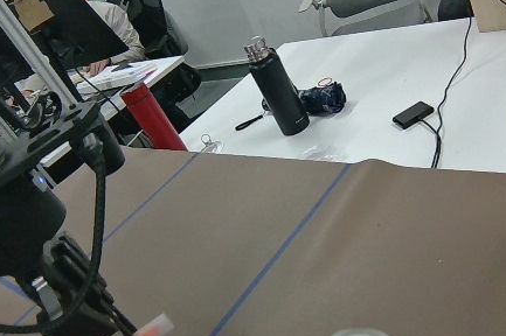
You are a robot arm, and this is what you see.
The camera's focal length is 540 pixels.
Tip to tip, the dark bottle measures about 0.230m.
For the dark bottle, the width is 0.066m.
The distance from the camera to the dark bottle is 1.173m.
